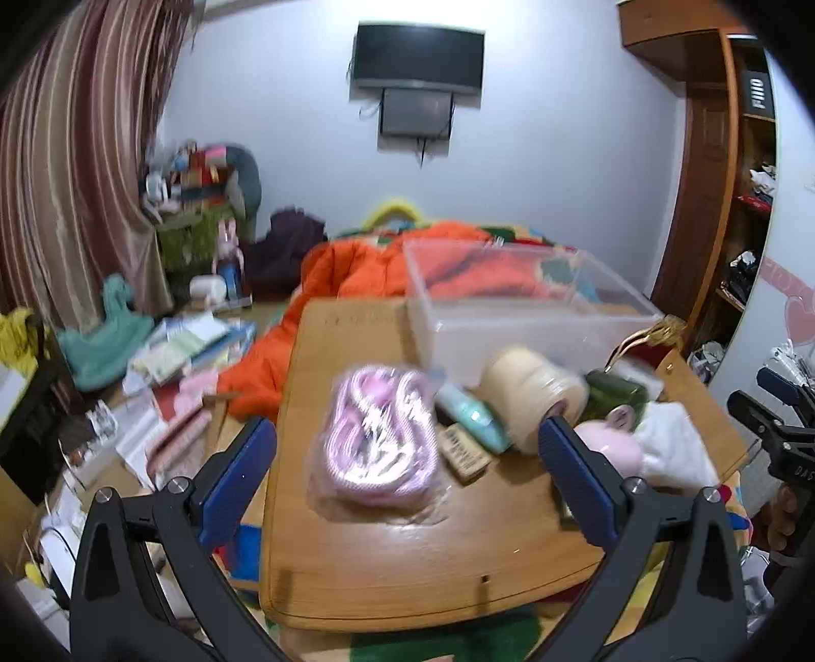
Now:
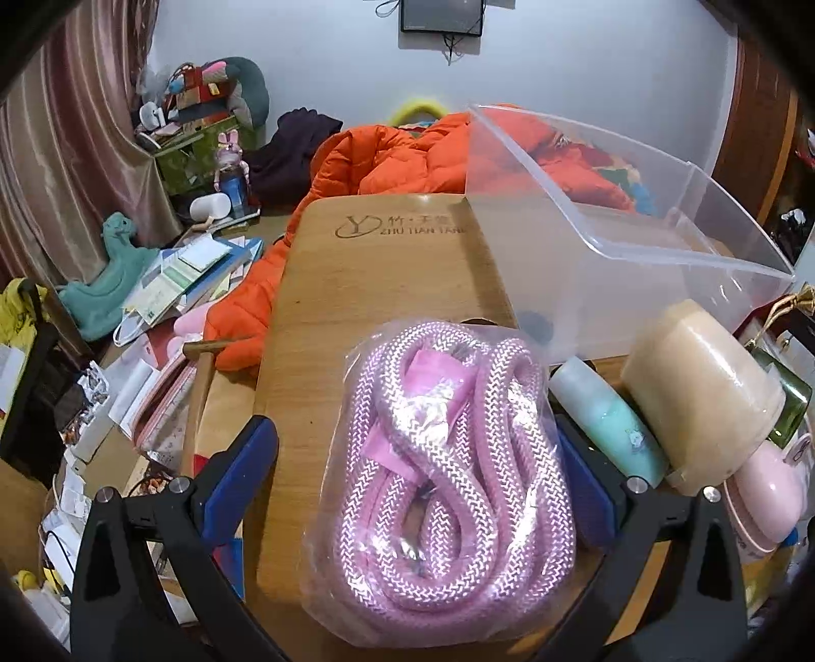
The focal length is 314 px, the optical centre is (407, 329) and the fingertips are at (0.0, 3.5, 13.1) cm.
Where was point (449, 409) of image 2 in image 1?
[381, 401]
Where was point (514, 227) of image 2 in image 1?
[420, 319]
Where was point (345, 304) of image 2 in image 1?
[330, 360]
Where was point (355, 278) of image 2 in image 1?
[336, 348]
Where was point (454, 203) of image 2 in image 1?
[398, 305]
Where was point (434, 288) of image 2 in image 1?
[380, 354]
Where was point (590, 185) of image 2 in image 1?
[503, 282]
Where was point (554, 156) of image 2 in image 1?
[485, 260]
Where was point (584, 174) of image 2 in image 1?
[507, 272]
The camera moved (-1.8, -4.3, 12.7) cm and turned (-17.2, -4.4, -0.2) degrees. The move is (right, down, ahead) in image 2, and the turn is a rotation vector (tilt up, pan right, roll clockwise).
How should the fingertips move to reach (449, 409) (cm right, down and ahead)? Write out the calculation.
Match in image 1: (381, 401)
Lens distortion: small
With the camera's turn undone = (381, 401) rotated by (17.2, 4.4, 0.2) degrees = (406, 305)
Shift in y = 305 - 409 = -104 px
Pixels from centre = 305 - 329 = -24 px
Depth = (focal length * move down - pixels from centre * move ahead) / shift = (314 * (-4.3) - (-24) * 12.7) / (-104) = (-1350.2 - (-304.8)) / (-104) = -1045.4 / (-104) = 10.1 cm
Right of the camera = (x - centre x) * depth / focal length = (449 - 407) * 10.1 / 314 = 1.4 cm
Down from the camera = (y - centre y) * depth / focal length = (409 - 329) * 10.1 / 314 = 2.6 cm
Offset = (right, down, depth) - fingertips = (1.4, 2.6, 10.1) - (0.0, 3.5, 13.1) = (1.4, -0.9, -3.0) cm
Between the fingers? maybe
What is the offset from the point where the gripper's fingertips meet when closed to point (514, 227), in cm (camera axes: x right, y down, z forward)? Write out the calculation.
Match in image 1: (420, 319)
Lens distortion: too large to triangulate
Depth ~ 13.6 cm
Right of the camera ~ 5.0 cm
Down from the camera ~ -4.8 cm
Offset = (right, down, depth) - fingertips = (5.0, -4.8, 13.6) - (0.0, 3.5, 13.1) = (5.0, -8.3, 0.5) cm
Between the fingers? no
